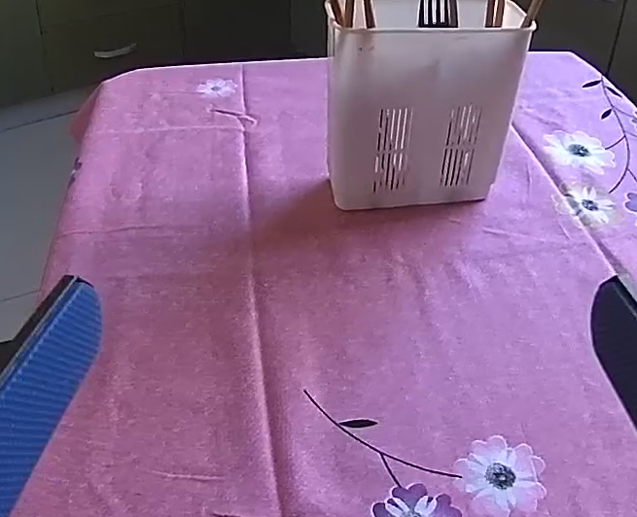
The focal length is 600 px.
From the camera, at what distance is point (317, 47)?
194.9cm

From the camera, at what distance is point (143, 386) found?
0.35 meters

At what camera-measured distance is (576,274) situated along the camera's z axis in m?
0.42

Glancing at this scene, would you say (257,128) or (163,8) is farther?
(163,8)

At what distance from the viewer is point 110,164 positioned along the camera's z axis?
0.51 metres

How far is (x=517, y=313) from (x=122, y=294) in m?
0.27

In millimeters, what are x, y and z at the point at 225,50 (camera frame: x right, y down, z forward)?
(-336, -726, 2001)

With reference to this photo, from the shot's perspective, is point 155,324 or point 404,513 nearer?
point 404,513

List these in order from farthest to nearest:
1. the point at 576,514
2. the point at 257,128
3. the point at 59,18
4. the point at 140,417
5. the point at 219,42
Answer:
the point at 219,42
the point at 59,18
the point at 257,128
the point at 140,417
the point at 576,514

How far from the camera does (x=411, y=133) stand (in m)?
0.42

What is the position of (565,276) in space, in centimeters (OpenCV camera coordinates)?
(18.2, 2.0, 42.1)

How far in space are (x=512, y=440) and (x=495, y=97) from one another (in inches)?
9.41

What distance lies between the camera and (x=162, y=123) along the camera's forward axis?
0.56 m

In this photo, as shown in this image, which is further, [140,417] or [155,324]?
[155,324]

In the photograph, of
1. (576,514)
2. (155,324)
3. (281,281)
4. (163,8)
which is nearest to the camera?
(576,514)

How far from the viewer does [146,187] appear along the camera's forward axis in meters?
0.49

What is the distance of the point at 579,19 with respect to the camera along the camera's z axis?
95.2 centimetres

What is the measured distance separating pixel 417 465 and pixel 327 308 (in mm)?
127

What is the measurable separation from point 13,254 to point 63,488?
1285mm

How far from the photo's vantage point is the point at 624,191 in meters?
0.49

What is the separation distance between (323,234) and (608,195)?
256 mm

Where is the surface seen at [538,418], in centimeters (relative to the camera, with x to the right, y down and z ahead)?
(13.0, 10.3, 33.9)

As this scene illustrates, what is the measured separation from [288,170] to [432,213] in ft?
0.42
